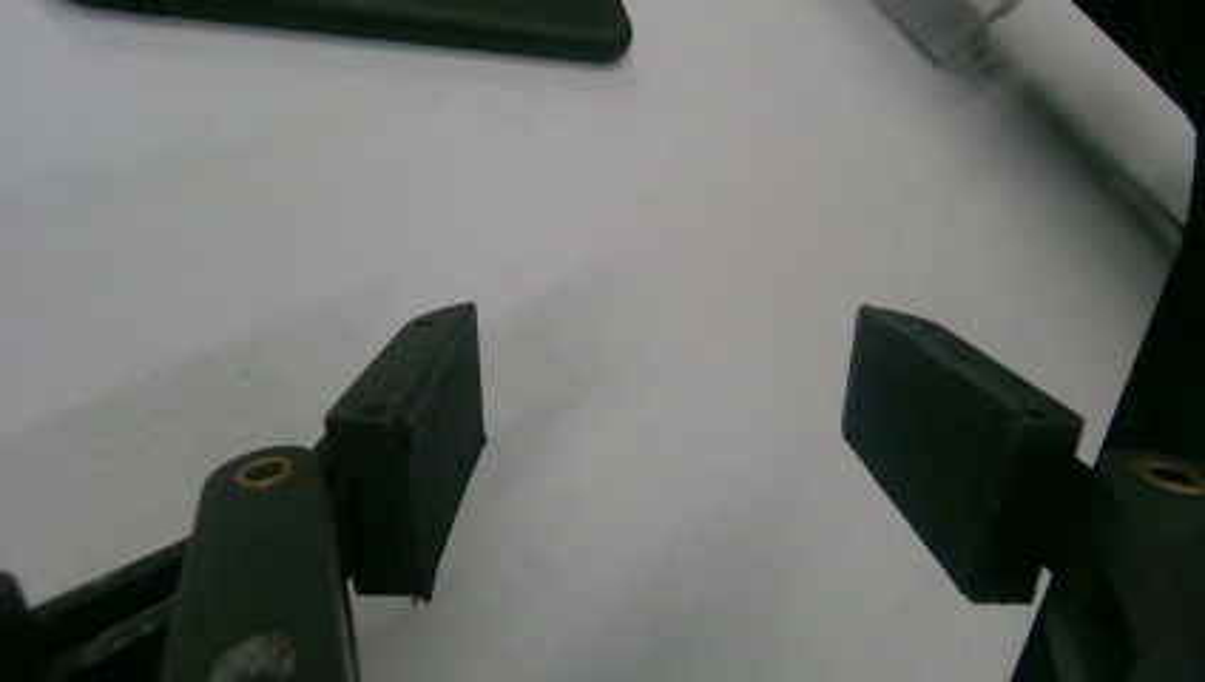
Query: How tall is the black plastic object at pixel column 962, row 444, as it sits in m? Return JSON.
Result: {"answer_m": 0.089}
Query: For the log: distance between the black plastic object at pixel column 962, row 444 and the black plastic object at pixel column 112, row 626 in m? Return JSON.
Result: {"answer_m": 0.119}
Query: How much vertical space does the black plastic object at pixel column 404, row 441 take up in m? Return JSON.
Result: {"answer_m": 0.054}
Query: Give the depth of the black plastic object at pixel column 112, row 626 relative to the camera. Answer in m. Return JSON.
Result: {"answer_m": 0.073}
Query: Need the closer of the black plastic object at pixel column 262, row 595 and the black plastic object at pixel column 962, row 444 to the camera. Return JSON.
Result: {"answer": "black plastic object at pixel column 262, row 595"}
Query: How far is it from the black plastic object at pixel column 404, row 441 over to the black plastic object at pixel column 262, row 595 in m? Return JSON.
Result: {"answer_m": 0.027}
